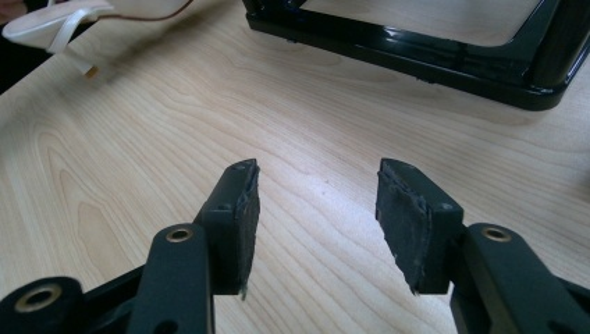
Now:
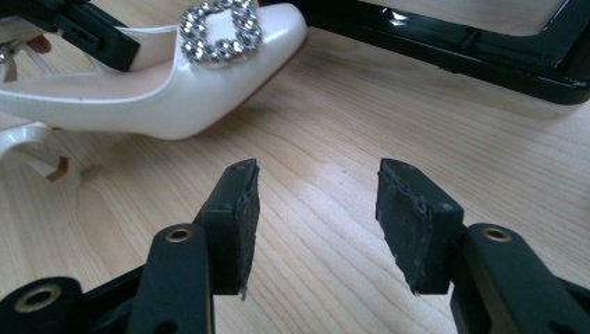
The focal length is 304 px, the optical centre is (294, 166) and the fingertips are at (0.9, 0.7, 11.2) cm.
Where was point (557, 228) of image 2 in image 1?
[525, 231]
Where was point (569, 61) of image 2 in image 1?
[534, 70]
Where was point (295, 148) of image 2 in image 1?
[281, 160]
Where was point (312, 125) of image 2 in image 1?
[297, 138]
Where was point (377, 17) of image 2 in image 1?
[360, 33]
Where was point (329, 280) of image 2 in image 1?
[311, 287]
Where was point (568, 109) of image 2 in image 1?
[537, 115]
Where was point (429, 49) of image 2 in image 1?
[408, 62]
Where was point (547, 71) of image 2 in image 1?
[515, 80]
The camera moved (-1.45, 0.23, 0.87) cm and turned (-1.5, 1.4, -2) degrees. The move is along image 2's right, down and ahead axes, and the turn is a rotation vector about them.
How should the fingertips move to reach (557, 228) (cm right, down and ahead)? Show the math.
Same point in image 1: (525, 231)
Lens distortion: small
Without the rotation = (525, 231) rotated by (1.5, -1.4, 2) degrees = (510, 229)
Shift in x = 510 - 557 = -47 px
Pixels from centre = 510 - 294 = 216 px
Depth = (focal length * move right - pixels from centre * move ahead) / shift = (304 * (-1.45) - 216 * 0.87) / (-47) = (-440.8 - 187.92) / (-47) = -628.72 / (-47) = 13.4 cm
Right of the camera = (x - centre x) * depth / focal length = (557 - 294) * 13.4 / 304 = 11.6 cm
Down from the camera = (y - centre y) * depth / focal length = (228 - 166) * 13.4 / 304 = 2.7 cm
From the fingertips = (right, down, depth) - fingertips = (11.6, 2.7, 13.4) - (0.9, 0.7, 11.2) = (10.7, 2.0, 2.2) cm
Would the fingertips close on that exact spot? no
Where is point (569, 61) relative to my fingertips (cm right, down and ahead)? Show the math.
Same point in image 1: (534, 70)
Lens distortion: small
Without the rotation = (534, 70) rotated by (1.5, -1.4, 2) degrees = (527, 71)
Shift in x = 527 - 569 = -42 px
Pixels from centre = 527 - 294 = 233 px
Depth = (focal length * move right - pixels from centre * move ahead) / shift = (304 * (-1.45) - 233 * 0.87) / (-42) = (-440.8 - 202.71) / (-42) = -643.51 / (-42) = 15.3 cm
Right of the camera ≈ 14.0 cm
Down from the camera ≈ -5.3 cm
From the fingertips = (right, down, depth) - fingertips = (14.0, -5.3, 15.3) - (0.9, 0.7, 11.2) = (13.1, -6.0, 4.1) cm
Would the fingertips close on that exact spot? no
